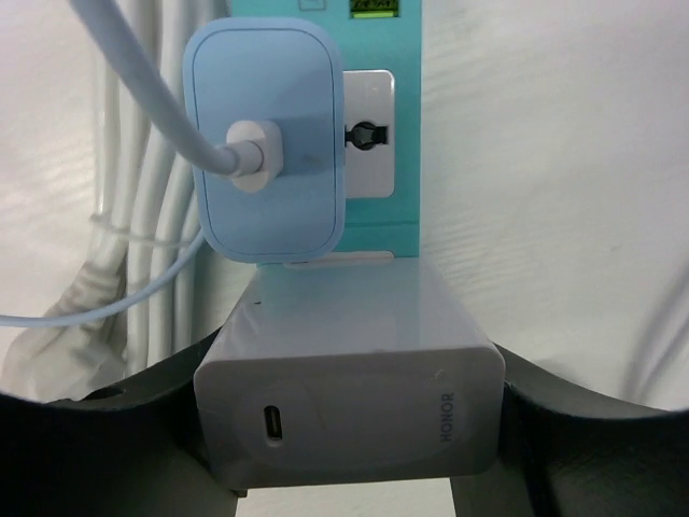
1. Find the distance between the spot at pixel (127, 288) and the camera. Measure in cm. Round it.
15 centimeters
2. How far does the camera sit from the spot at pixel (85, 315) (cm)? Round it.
15 centimeters
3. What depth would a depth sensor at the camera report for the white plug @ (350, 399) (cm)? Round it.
7 centimeters
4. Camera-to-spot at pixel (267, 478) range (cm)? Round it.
6 centimeters
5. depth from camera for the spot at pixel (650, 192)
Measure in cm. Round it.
15 centimeters
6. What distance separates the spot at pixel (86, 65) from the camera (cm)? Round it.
14 centimeters
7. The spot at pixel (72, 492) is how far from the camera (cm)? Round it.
3 centimeters
